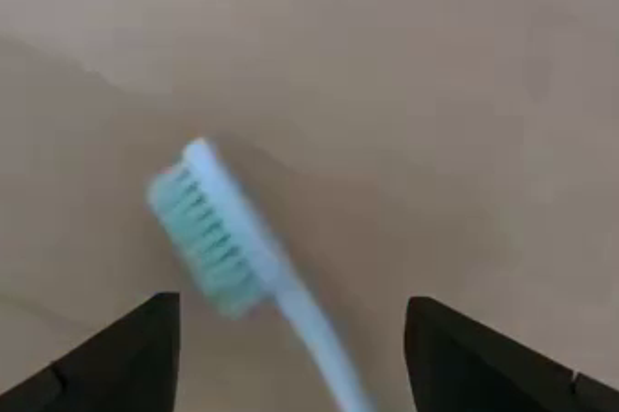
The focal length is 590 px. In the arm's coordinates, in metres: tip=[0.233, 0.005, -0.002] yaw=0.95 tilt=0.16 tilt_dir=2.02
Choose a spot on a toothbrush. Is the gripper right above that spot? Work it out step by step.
Toothbrush: pixel (220, 235)
Where the gripper would land: (282, 301)
Offset right in the image ≈ -0.013 m
Offset up in the image ≈ 0.014 m
Image right, in the arm's axes = (cos(yaw), sin(yaw)) = (cos(0.95), sin(0.95)) = (0.582, 0.813)
Image up, in the arm's axes = (-sin(yaw), cos(yaw)) = (-0.813, 0.582)
Move = offset right × image right + offset up × image up = -0.013 × (0.582, 0.813) + 0.014 × (-0.813, 0.582) = (-0.019, -0.002) m
Goal = tip + move = (0.233, 0.005) + (-0.019, -0.002) = (0.214, 0.003) m
Length of the move = √((-0.019)² + (-0.002)²) = 0.019 m
Lined up (within 0.02 m)? 0.019 < 0.02, so yes
